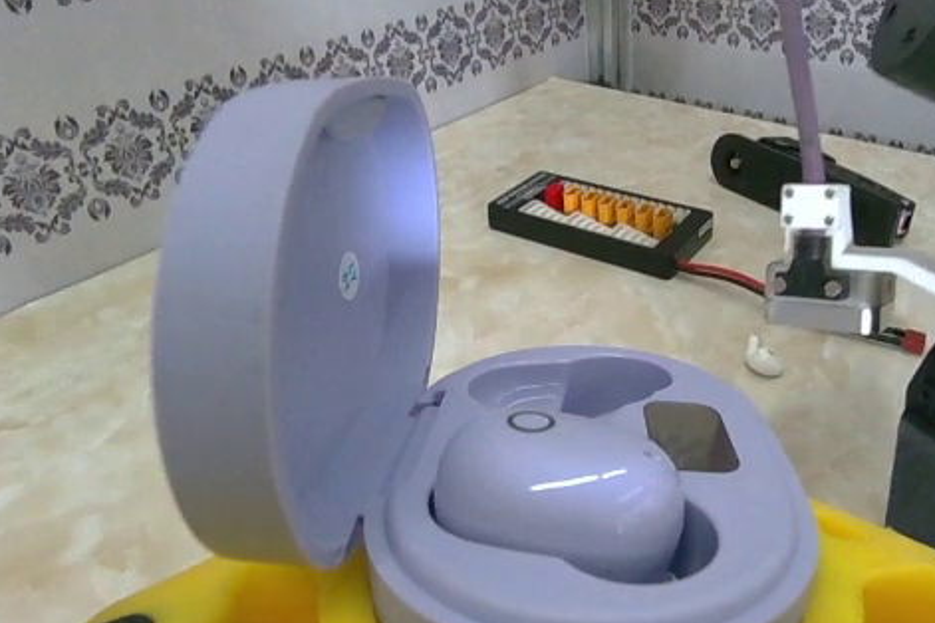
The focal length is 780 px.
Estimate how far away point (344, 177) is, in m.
0.081
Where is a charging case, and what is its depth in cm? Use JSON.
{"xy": [302, 417], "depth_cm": 6.8}
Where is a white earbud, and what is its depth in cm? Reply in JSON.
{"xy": [580, 491], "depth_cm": 6.2}
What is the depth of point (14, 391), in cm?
41.1
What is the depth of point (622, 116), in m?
0.745
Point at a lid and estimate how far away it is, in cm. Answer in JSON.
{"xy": [298, 318], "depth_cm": 6.9}
